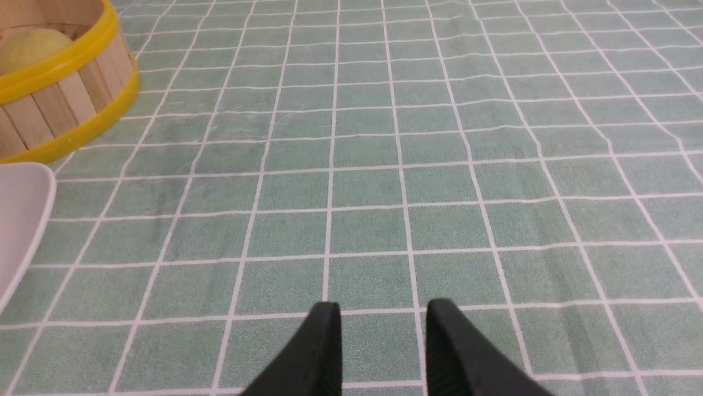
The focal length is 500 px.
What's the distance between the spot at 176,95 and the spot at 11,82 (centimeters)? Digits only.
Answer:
12.8
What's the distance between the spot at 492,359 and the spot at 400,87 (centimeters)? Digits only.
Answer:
37.1
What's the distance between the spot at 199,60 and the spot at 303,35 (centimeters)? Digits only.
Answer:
10.7
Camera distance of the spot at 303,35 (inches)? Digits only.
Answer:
20.6
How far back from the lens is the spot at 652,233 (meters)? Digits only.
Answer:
0.296
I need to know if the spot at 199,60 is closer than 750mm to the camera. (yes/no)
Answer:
Yes.
